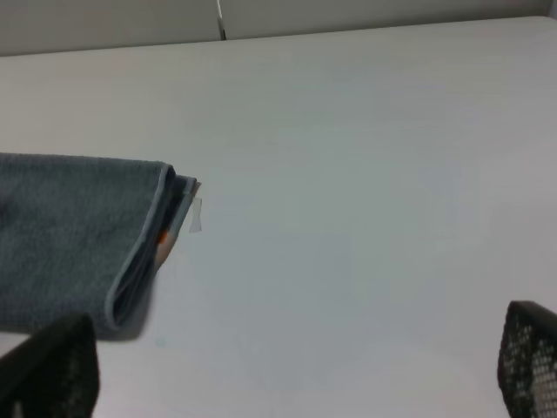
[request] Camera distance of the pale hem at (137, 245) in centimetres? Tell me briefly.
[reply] 43.3 centimetres, roughly.
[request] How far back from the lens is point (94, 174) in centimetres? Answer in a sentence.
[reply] That's 50.4 centimetres.
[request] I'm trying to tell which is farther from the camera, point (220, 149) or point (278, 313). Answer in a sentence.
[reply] It would be point (220, 149).
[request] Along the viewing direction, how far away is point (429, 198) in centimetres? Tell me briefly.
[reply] Estimated at 47.8 centimetres.
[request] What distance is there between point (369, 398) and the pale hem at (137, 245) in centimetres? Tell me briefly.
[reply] 21.4 centimetres or so.
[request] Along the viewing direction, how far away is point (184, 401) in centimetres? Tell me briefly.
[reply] Estimated at 37.2 centimetres.
